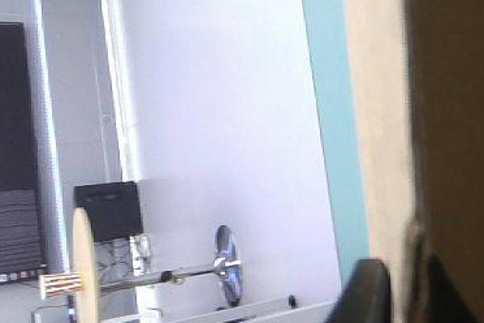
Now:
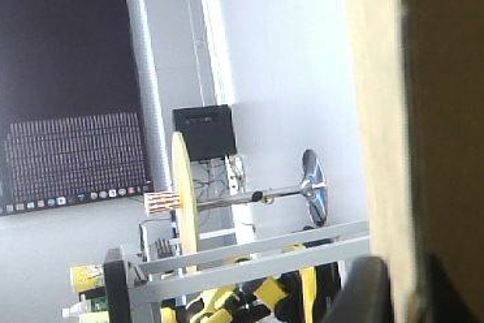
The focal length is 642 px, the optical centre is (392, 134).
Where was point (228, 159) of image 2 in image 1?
[133, 239]
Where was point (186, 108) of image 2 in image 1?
[89, 185]
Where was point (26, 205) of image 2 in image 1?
out of view
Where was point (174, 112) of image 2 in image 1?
[76, 189]
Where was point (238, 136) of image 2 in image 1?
[145, 214]
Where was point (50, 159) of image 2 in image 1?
out of view
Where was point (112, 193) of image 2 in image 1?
[2, 278]
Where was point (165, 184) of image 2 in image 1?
[63, 266]
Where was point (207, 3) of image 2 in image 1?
[117, 76]
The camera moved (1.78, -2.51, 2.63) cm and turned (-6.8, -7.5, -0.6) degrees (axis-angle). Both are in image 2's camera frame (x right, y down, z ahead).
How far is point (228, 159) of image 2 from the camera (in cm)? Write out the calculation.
Same point in image 1: (133, 239)
Lens distortion: small
With the camera's turn undone = (133, 239) rotated by (6.8, 7.5, 0.6) degrees = (228, 157)
Shift in y = 157 - 159 = -2 px, too small to triangulate
Estimated depth ≈ 492.4 cm
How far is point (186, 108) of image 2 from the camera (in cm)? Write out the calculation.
Same point in image 1: (89, 185)
Lens distortion: small
With the camera's turn undone = (89, 185) rotated by (6.8, 7.5, 0.6) degrees = (187, 105)
Shift in y = 105 - 108 = -3 px, too small to triangulate
Estimated depth ≈ 485.4 cm
